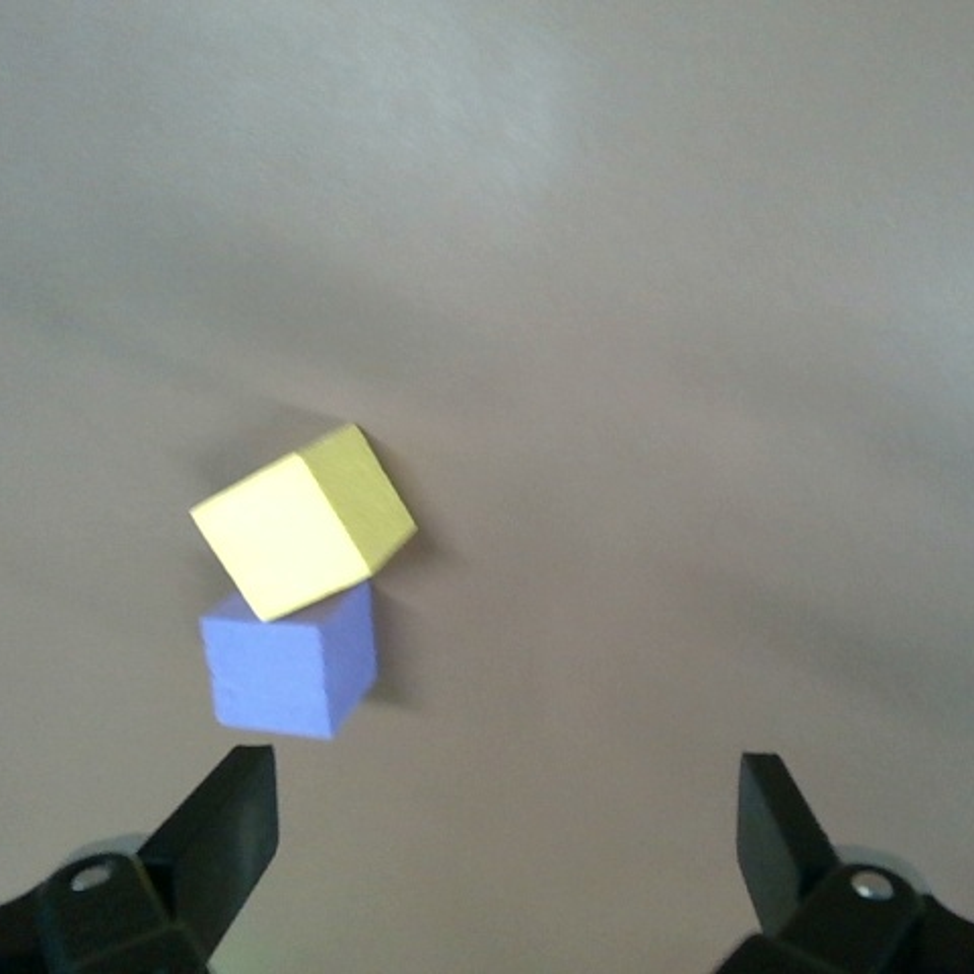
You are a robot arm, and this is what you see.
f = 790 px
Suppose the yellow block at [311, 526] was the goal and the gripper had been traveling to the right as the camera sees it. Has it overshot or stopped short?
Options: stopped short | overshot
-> overshot
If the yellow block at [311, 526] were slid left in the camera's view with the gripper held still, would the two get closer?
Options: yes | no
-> no
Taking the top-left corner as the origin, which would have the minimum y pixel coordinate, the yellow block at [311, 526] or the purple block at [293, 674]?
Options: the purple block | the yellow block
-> the yellow block
